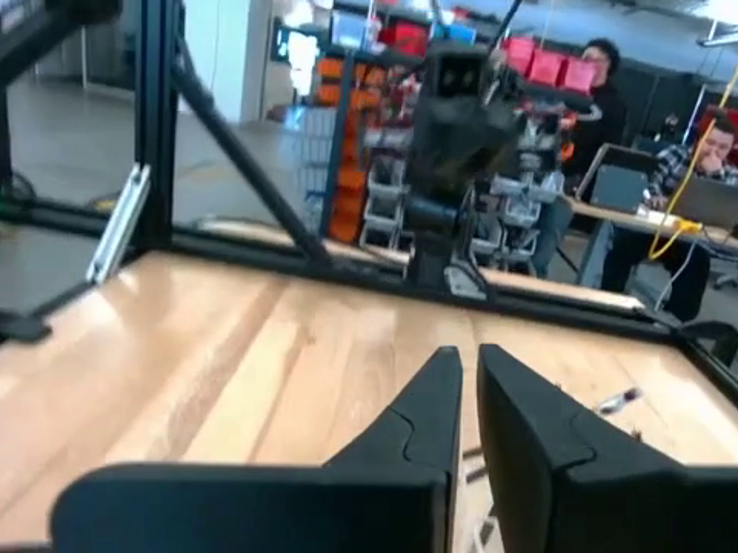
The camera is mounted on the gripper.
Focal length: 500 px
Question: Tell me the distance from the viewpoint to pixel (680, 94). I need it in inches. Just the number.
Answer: 146.2

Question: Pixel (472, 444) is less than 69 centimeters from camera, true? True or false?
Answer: True

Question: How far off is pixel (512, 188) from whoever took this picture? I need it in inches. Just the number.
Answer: 77.3

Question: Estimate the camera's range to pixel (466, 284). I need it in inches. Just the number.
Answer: 25.9

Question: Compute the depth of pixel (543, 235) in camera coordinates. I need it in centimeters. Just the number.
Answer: 211.4

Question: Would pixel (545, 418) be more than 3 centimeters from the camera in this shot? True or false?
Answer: True

